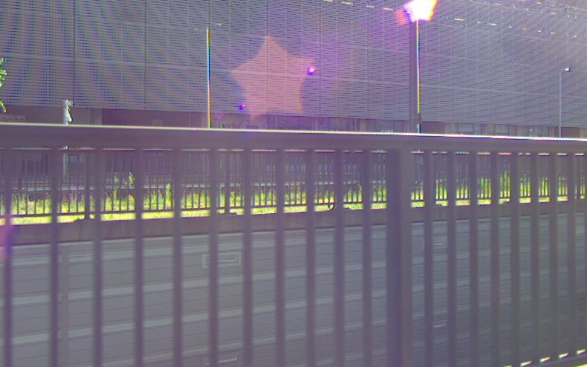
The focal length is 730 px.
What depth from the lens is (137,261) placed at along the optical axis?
10.6 metres

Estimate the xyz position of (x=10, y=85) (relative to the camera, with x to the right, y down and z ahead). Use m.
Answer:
(-17.78, -5.85, 43.63)

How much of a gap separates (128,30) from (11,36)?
9164mm

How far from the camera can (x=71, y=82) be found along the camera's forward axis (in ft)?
153

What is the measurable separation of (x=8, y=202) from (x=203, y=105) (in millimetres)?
37237

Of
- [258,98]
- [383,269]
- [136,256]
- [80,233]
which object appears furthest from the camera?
[258,98]

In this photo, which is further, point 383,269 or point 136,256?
point 383,269

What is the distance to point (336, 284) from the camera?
43.3ft

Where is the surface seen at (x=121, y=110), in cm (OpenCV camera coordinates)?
(-1349, -548, 5580)

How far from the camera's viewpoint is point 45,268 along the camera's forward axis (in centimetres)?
971

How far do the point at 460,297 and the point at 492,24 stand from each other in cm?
6283

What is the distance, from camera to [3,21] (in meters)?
43.1

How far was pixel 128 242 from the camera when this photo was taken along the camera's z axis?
10.5m

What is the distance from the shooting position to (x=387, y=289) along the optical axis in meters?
14.1

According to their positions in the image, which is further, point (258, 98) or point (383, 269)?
point (258, 98)

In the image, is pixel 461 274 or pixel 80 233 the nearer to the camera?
pixel 80 233

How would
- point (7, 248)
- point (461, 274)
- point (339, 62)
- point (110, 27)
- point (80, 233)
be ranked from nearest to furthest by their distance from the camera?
point (7, 248) < point (80, 233) < point (461, 274) < point (110, 27) < point (339, 62)

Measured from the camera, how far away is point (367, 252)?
1376cm

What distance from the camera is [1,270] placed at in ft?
30.6

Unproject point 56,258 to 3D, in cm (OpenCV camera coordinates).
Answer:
(-329, 102, 980)

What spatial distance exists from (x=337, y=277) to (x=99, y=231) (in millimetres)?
4653

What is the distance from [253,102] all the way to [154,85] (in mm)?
8137

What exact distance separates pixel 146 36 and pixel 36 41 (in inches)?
307
